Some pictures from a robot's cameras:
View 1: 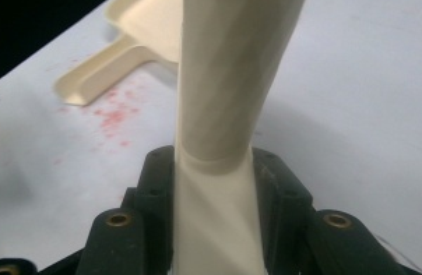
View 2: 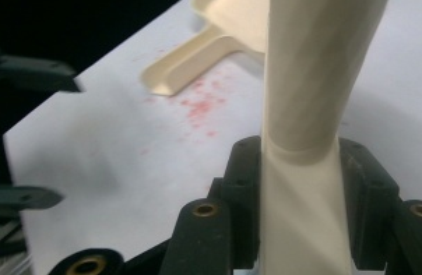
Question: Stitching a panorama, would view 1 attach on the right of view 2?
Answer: Yes.

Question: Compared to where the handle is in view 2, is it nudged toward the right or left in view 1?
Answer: Left.

